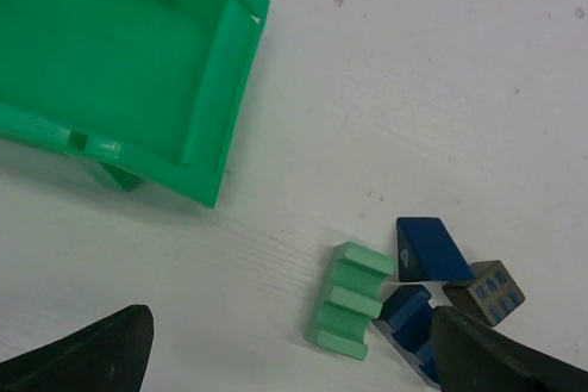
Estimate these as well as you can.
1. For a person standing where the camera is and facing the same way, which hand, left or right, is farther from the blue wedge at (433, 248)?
left
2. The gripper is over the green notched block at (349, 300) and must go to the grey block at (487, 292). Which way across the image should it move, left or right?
right
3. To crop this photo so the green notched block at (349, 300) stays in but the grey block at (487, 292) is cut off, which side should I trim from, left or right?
right
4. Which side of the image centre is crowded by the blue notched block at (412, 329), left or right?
right
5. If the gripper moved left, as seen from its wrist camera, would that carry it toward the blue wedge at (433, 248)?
no
